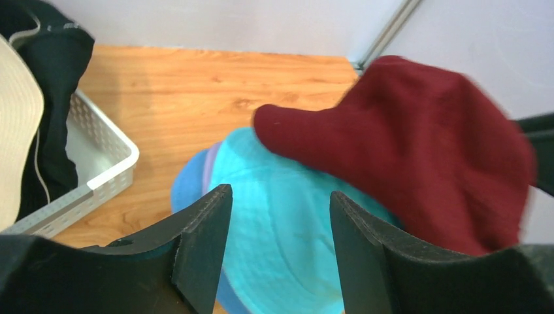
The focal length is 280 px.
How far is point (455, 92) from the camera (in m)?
0.148
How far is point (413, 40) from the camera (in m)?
0.702
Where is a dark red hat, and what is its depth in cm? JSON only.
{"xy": [416, 139], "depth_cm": 14.3}
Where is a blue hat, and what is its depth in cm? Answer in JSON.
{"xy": [185, 193], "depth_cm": 23.9}
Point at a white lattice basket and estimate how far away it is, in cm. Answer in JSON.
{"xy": [102, 152], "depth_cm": 38.4}
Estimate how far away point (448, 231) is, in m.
0.143
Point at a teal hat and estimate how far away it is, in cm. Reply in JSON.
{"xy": [279, 261], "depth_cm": 21.8}
